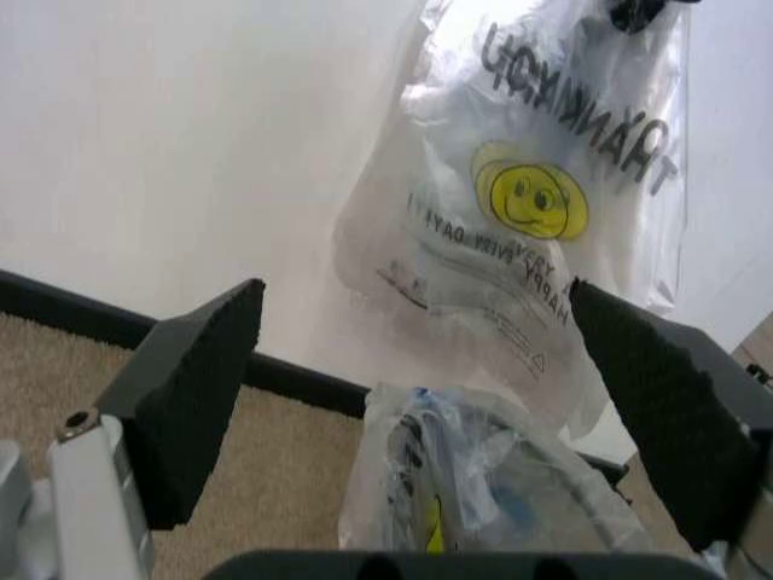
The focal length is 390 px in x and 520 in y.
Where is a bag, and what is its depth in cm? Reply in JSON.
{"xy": [524, 172], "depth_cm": 42.4}
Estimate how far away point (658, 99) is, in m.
0.373
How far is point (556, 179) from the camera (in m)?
0.439
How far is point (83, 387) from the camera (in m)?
0.480
